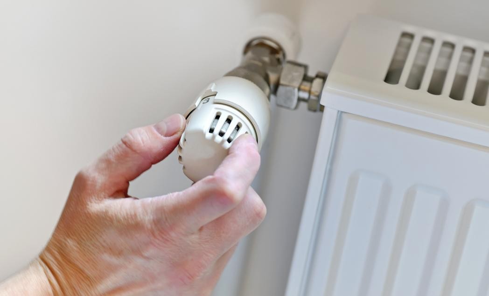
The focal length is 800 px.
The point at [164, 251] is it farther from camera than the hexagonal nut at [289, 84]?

no

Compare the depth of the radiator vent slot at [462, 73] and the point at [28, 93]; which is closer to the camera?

radiator vent slot at [462, 73]

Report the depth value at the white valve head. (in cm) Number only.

43.5

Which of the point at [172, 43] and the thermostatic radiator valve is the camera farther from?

point at [172, 43]

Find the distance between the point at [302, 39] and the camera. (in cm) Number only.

59.0

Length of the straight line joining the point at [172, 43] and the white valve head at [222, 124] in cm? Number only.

19.2

